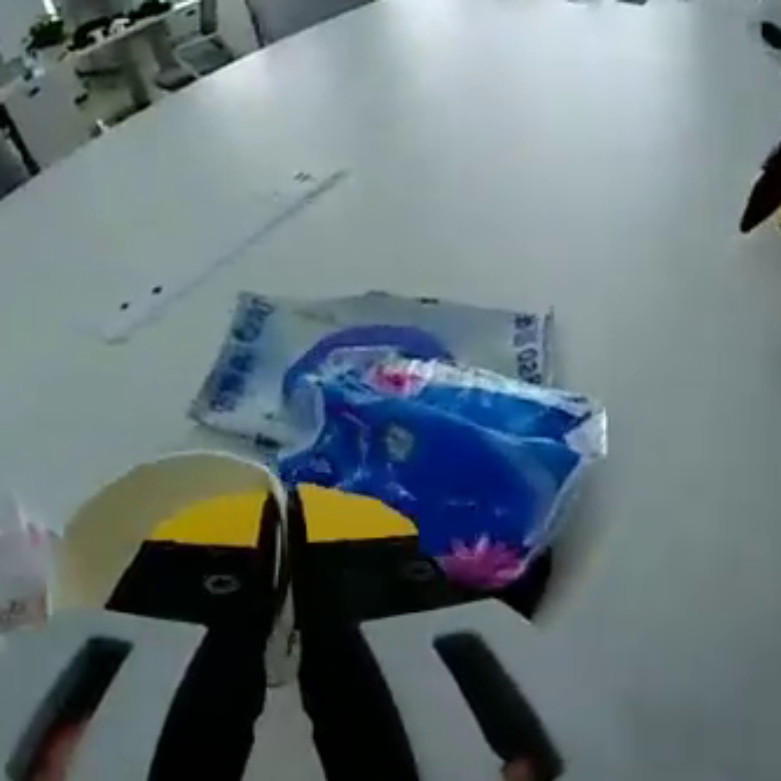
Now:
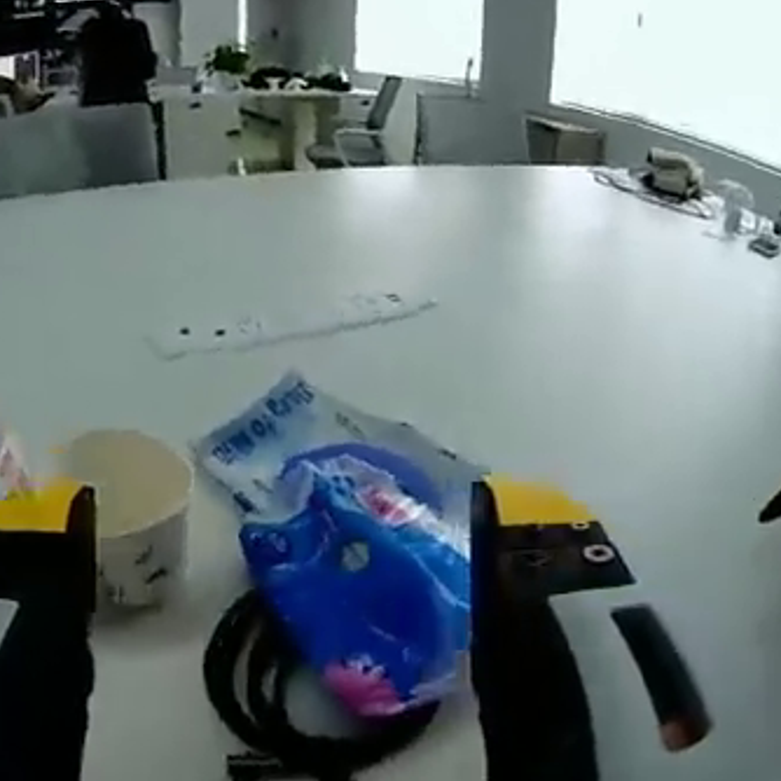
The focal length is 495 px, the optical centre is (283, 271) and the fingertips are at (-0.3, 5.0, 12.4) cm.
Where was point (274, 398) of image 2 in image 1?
[239, 327]
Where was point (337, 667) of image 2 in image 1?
[447, 558]
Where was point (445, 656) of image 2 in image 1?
[542, 494]
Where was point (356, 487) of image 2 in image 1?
[362, 375]
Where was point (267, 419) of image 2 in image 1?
[243, 350]
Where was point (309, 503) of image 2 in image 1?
[328, 413]
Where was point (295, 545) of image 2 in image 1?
[338, 460]
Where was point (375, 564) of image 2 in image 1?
[421, 440]
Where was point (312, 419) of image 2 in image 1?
[283, 329]
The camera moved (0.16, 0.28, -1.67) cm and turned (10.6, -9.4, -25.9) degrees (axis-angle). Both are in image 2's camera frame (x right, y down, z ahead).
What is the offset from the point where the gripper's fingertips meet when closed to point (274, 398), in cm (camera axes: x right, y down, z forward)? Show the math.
In image 1: (239, 327)
Lens distortion: too large to triangulate
Depth ≈ 33.5 cm
Right of the camera ≈ -0.6 cm
Down from the camera ≈ 8.8 cm
From the fingertips = (right, down, depth) - fingertips = (-0.6, 8.8, 33.5) - (-0.3, 5.0, 12.4) = (-0.3, 3.8, 21.1) cm
Between the fingers? no
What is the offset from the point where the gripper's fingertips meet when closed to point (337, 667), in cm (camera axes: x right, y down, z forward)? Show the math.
In image 1: (447, 558)
Lens distortion: too large to triangulate
Depth ≈ 15.1 cm
Right of the camera ≈ 2.2 cm
Down from the camera ≈ 16.0 cm
From the fingertips = (right, down, depth) - fingertips = (2.2, 16.0, 15.1) - (-0.3, 5.0, 12.4) = (2.5, 11.0, 2.7) cm
Between the fingers? no
